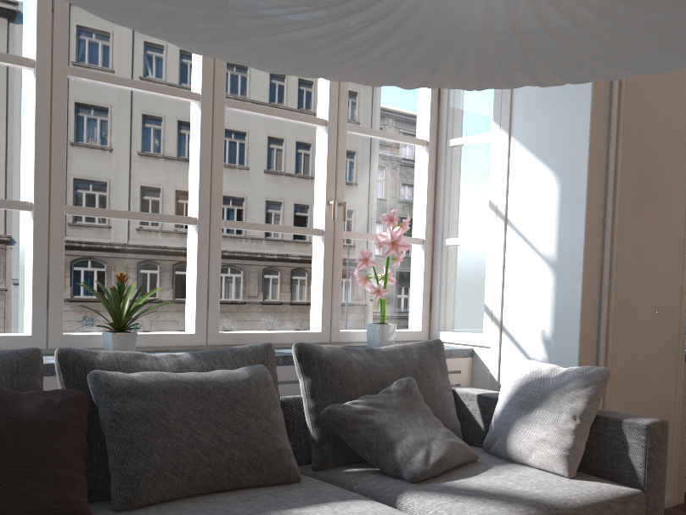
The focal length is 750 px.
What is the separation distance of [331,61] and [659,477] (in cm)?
227

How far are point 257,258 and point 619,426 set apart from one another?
50.0 meters

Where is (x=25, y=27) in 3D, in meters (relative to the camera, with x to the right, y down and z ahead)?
(-10.62, -7.66, 25.73)

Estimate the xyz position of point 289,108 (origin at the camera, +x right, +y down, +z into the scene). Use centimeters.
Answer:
(-375, -1026, 5301)

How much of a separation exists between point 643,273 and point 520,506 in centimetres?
180

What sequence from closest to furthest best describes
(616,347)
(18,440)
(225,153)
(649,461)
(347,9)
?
1. (347,9)
2. (18,440)
3. (649,461)
4. (616,347)
5. (225,153)

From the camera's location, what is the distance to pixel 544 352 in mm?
3555

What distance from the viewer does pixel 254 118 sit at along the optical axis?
2079 inches

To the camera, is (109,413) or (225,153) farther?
(225,153)

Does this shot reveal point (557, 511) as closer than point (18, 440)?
No

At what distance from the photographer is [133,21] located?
1099mm

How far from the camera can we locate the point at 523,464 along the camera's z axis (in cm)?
287

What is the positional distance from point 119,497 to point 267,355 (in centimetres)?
84

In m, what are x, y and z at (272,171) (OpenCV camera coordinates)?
(-4.93, -5.94, 52.78)

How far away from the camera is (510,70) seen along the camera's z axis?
1186 millimetres

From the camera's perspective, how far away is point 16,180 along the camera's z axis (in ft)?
171

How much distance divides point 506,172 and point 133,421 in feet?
7.63

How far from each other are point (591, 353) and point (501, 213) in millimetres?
822

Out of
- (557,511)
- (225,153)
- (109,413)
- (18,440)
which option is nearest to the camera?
(18,440)

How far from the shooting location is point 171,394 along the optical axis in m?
2.34

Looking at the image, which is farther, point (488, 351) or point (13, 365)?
point (488, 351)

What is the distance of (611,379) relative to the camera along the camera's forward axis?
11.7 ft

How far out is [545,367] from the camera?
10.0 feet
